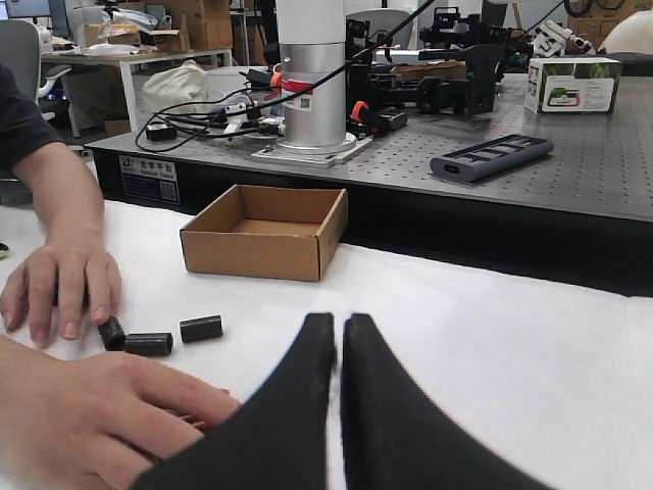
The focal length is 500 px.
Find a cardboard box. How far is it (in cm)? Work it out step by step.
Location: (567, 86)
Edges: (573, 58), (573, 112)
Size in the image = 112 - 58 = 54 px
Real size: about 9.4 cm
Distance = focal length * real size / size in the image = 500 * 9.4 / 54 = 87.0 cm
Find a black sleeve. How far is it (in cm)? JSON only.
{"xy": [26, 132], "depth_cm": 62.8}
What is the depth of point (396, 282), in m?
0.535
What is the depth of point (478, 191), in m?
0.601
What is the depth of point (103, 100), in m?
3.336
